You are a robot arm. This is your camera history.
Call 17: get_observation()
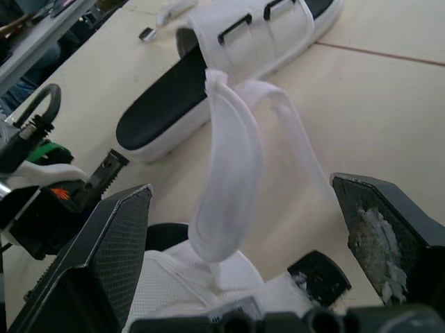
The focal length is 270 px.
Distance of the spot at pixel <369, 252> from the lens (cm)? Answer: 7.8 centimetres
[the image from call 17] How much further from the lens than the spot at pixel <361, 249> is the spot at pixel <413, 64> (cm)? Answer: 11.6 centimetres
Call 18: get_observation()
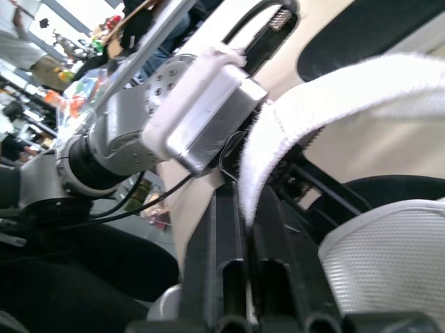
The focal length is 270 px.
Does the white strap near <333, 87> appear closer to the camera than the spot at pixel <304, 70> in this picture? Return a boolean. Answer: true
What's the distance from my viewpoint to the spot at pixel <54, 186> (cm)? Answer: 24.6 centimetres
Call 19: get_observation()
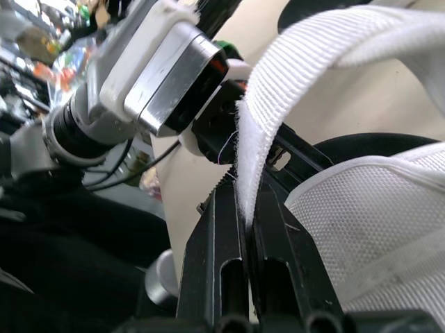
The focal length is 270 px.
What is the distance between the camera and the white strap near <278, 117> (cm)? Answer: 6.5 centimetres
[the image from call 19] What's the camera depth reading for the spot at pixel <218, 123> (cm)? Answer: 14.3 centimetres
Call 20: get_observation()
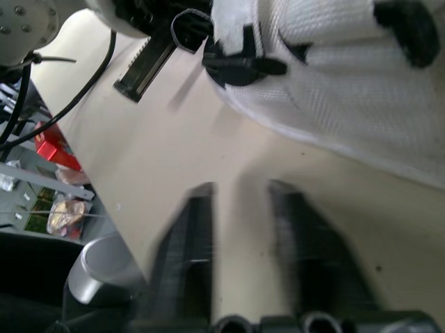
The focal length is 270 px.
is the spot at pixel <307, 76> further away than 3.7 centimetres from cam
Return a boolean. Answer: true
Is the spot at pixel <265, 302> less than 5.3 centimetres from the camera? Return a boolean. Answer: false
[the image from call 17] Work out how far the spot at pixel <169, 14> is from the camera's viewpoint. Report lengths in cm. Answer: 29.6 centimetres
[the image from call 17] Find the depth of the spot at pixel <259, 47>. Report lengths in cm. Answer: 23.9 centimetres
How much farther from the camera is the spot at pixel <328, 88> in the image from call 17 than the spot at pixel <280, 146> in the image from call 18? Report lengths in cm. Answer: 15.1 centimetres
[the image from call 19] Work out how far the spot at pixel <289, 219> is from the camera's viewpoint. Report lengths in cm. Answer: 7.1 centimetres
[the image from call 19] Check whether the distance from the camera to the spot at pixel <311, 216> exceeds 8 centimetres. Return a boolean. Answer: true
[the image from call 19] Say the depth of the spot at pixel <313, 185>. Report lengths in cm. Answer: 10.8 centimetres
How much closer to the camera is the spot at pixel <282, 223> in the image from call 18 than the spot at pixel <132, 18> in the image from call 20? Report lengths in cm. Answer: 7.5 centimetres
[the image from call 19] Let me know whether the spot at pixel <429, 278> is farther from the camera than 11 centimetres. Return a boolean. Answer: false
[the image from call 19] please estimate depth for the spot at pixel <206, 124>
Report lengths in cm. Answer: 14.3 centimetres
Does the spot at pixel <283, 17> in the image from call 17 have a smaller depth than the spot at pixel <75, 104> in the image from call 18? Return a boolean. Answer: true
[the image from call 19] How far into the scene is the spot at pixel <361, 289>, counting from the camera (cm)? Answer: 8.7 centimetres
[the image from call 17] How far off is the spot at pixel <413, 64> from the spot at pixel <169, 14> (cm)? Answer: 23.9 centimetres
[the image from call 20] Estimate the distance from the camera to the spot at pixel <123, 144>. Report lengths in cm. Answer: 20.8 centimetres
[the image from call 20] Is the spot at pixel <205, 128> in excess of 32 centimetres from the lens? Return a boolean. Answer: false
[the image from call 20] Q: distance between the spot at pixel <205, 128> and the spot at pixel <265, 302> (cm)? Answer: 10.8 centimetres
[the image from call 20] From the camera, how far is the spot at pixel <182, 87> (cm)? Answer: 19.5 centimetres
